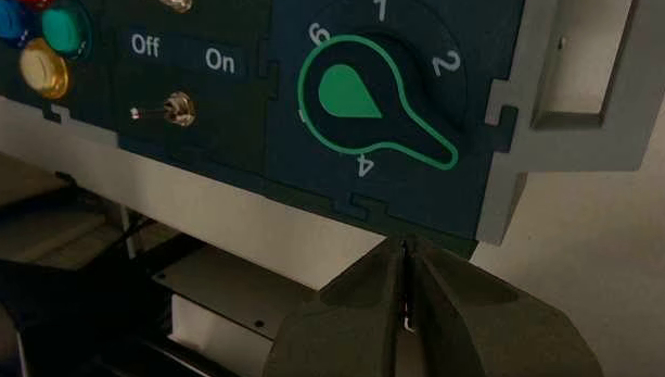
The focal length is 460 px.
Operator: Let me check the distance from point (59, 114) to the knob at (367, 111). Answer in centimetres.
Robot: 21.0
Operator: Would you say point (241, 154) or point (17, 147) is farther from the camera?
Robot: point (17, 147)
